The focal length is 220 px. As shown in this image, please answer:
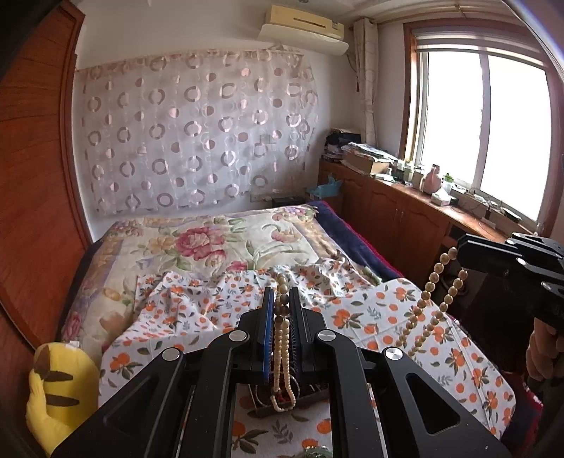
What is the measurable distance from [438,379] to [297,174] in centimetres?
215.4

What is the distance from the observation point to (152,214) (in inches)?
71.87

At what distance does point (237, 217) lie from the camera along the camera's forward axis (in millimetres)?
1327

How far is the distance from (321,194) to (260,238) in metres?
0.969

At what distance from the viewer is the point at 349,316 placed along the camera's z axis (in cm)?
38.7

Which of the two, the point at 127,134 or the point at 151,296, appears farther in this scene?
the point at 127,134

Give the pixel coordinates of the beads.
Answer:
(422, 303)

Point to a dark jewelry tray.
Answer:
(282, 402)

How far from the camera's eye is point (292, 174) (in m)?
2.161

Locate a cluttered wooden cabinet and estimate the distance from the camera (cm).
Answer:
(405, 208), 134.5 cm

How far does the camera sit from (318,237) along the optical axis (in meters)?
1.199

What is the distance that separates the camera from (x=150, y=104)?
1.336 m

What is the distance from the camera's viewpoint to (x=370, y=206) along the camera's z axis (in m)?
1.671

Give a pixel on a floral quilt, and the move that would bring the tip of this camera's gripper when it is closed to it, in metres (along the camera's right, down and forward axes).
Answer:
(212, 243), offset (-0.356, -0.016, 0.941)

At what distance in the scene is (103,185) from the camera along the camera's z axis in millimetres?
1472

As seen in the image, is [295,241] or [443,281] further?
[443,281]

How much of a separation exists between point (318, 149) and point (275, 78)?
894 mm

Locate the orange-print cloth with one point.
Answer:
(388,317)

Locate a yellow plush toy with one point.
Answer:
[60,391]

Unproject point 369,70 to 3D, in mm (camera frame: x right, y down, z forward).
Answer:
(860, -1659, 1510)

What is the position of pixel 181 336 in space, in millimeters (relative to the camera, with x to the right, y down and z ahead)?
(-174, 168, 322)

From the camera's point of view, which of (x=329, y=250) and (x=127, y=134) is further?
(x=127, y=134)

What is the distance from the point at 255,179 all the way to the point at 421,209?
1518mm
